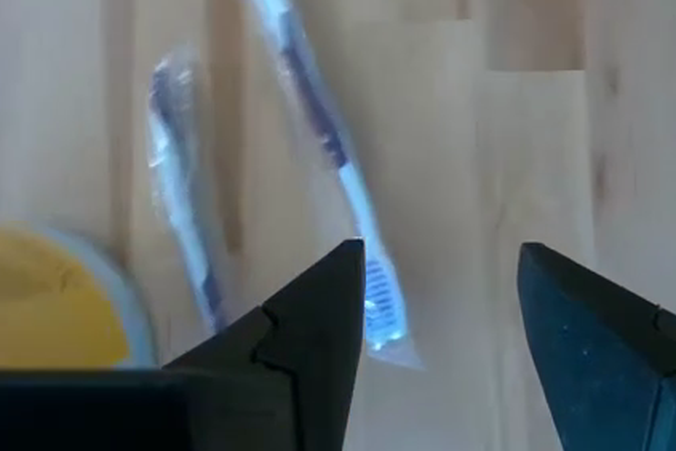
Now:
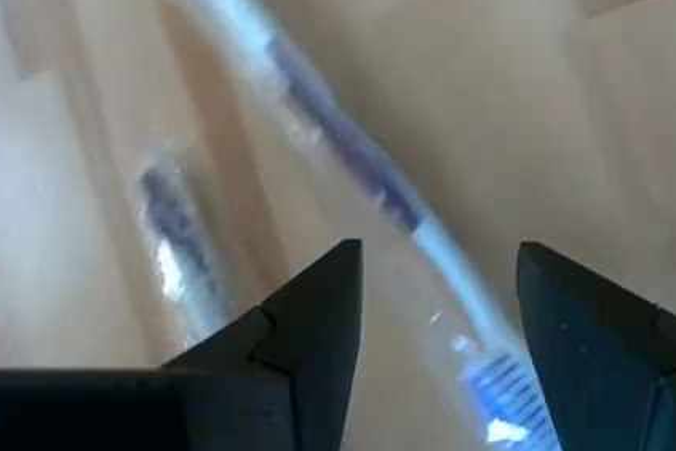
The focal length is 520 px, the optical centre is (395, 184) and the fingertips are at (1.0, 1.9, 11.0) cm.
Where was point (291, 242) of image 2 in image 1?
[252, 145]
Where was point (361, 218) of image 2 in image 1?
[309, 148]
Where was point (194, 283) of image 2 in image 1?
[171, 158]
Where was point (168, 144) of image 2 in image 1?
[183, 55]
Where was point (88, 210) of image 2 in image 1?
[100, 83]
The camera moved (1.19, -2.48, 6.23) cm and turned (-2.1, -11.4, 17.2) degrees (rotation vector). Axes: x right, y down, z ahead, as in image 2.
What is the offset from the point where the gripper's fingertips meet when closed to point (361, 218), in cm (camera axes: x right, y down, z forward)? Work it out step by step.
Same point in image 1: (309, 148)
Lens distortion: small
With the camera's turn undone = (309, 148) rotated by (2.1, 11.4, -17.2) degrees = (402, 141)
Disparity in y = 141 − 218 = -77 px
Pixels from centre = 141 − 184 = -43 px
Depth = (focal length × move down − pixels from centre × move ahead) ÷ disparity = (520 × (-2.48) − (-43) × 6.23) ÷ (-77) = (-1289.6 − (-267.89)) ÷ (-77) = -1021.71 ÷ (-77) = 13.3 cm
Right of the camera = (x − centre x) × depth ÷ focal length = (361 − 395) × 13.3 ÷ 520 = -0.9 cm
Down from the camera = (y − centre y) × depth ÷ focal length = (218 − 184) × 13.3 ÷ 520 = 0.9 cm
Offset = (right, down, depth) − fingertips = (-0.9, 0.9, 13.3) − (1.0, 1.9, 11.0) = (-1.9, -1.0, 2.3) cm
Would closing now pinch that exact spot? no
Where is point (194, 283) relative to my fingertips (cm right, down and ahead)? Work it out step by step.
Same point in image 1: (171, 158)
Lens distortion: small
With the camera's turn undone = (171, 158) rotated by (2.1, 11.4, -17.2) degrees = (283, 190)
Disparity in y = 190 − 283 = -93 px
Pixels from centre = 190 − 184 = 6 px
Depth = (focal length × move down − pixels from centre × move ahead) ÷ disparity = (520 × (-2.48) − 6 × 6.23) ÷ (-93) = (-1289.6 − 37.38) ÷ (-93) = -1326.98 ÷ (-93) = 14.3 cm
Right of the camera = (x − centre x) × depth ÷ focal length = (194 − 395) × 14.3 ÷ 520 = -5.5 cm
Down from the camera = (y − centre y) × depth ÷ focal length = (283 − 184) × 14.3 ÷ 520 = 2.7 cm
Offset = (right, down, depth) − fingertips = (-5.5, 2.7, 14.3) − (1.0, 1.9, 11.0) = (-6.5, 0.8, 3.3) cm
Would closing now pinch that exact spot? no
